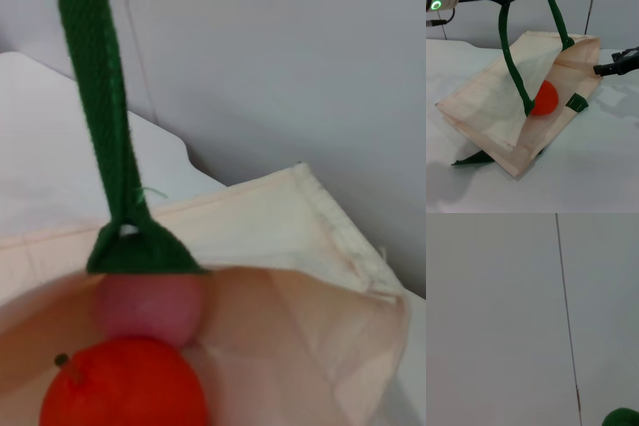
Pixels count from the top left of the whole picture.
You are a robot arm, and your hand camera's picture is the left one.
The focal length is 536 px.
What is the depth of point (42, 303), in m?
0.379
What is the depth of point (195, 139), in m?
0.526
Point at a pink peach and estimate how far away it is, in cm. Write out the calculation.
Position in the image: (151, 307)
Opposite edges: (97, 310), (202, 310)
Size in pixels = 202 - 97 = 105 px
Real size ≈ 6.6 cm
Distance = focal length * real size / size in pixels = 536 * 6.6 / 105 = 33.7 cm
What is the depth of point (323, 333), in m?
0.347
